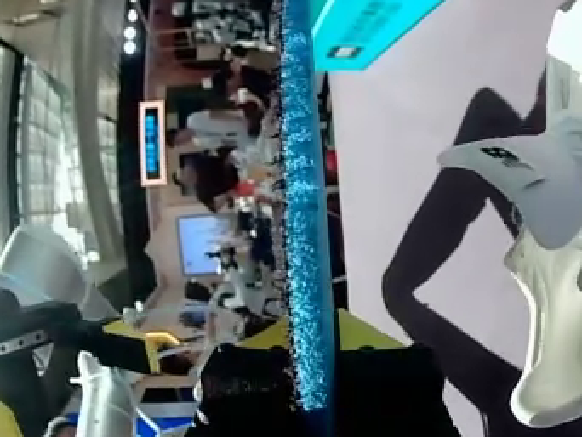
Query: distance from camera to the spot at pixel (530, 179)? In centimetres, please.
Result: 12.1 centimetres
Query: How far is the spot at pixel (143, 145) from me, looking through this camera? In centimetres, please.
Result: 576.8 centimetres
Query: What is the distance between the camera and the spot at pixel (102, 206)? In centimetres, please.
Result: 586.2 centimetres
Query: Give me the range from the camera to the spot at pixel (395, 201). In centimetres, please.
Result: 60.1 centimetres
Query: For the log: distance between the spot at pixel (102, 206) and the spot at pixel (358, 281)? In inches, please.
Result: 242.6 inches
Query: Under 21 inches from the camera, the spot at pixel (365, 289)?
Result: no
